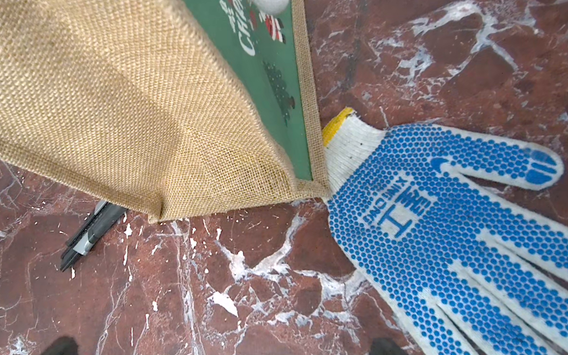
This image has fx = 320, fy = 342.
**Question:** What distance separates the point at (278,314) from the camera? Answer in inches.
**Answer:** About 10.9 inches

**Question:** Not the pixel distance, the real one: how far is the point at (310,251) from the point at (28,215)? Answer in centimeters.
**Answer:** About 36.6 centimeters

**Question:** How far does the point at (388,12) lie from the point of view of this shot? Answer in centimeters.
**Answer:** About 33.3 centimeters

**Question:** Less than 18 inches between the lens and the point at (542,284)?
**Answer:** Yes

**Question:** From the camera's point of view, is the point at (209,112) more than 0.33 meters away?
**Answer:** No

